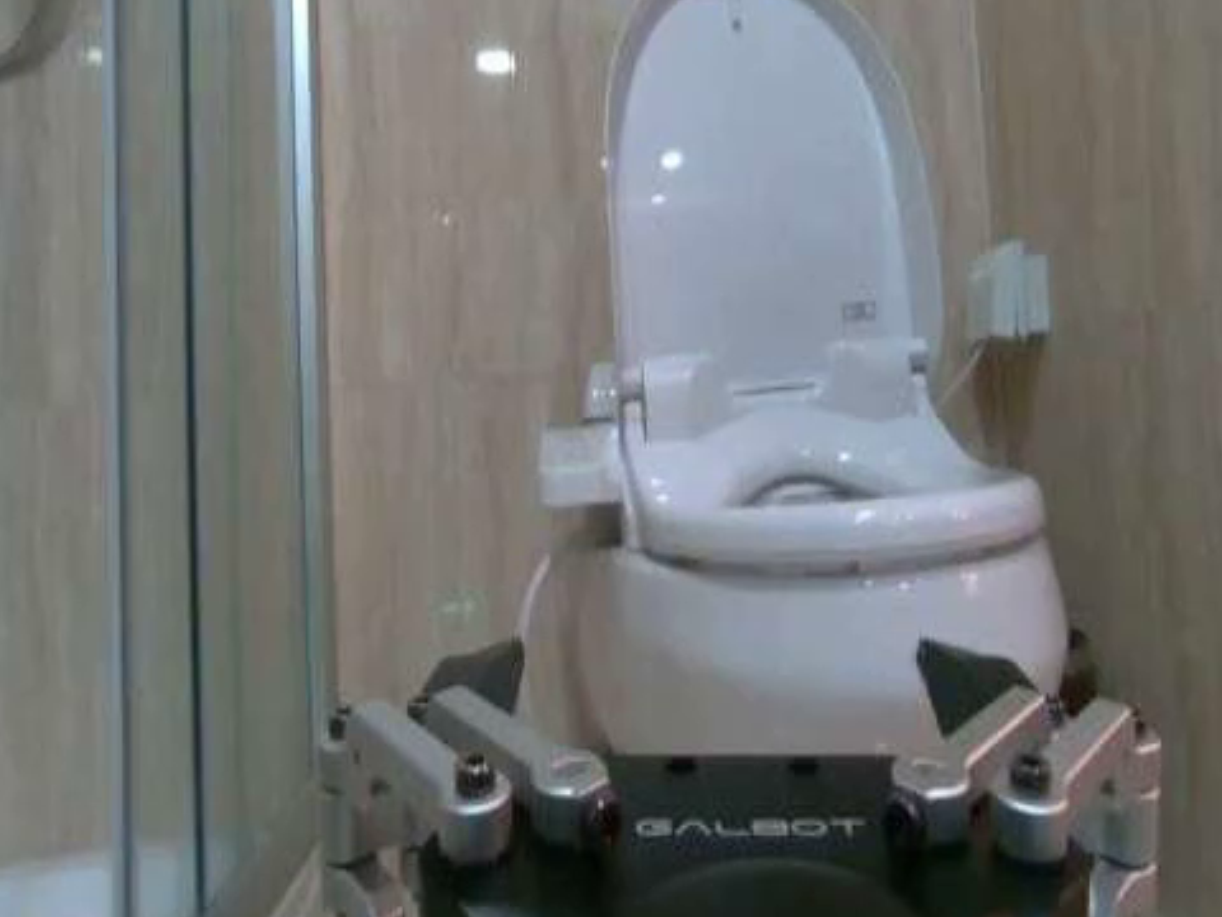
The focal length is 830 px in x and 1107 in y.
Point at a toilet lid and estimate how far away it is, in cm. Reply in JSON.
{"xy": [770, 205], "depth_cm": 103.0}
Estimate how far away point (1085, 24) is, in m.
1.125
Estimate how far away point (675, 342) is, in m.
0.965
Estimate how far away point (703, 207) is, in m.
1.009
